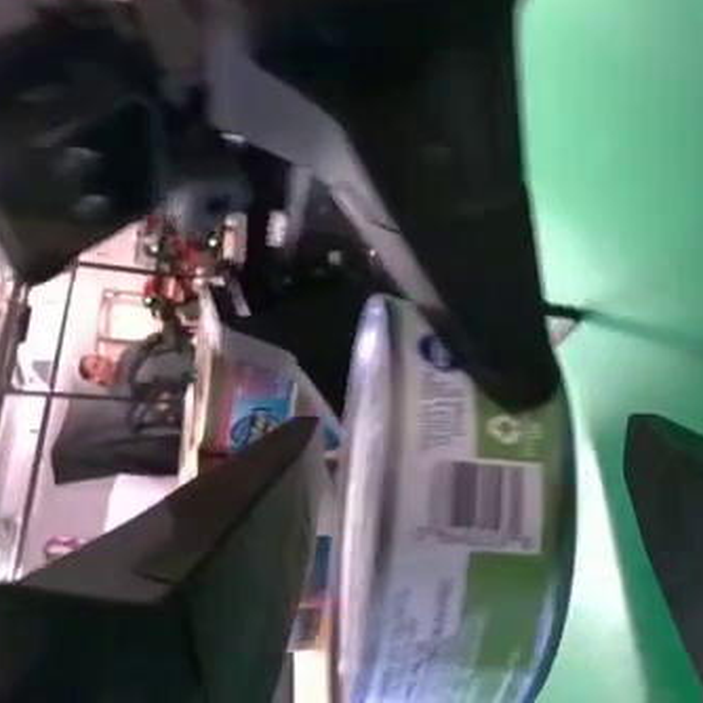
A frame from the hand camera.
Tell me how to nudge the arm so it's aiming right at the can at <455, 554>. 5 mm left / 16 mm down
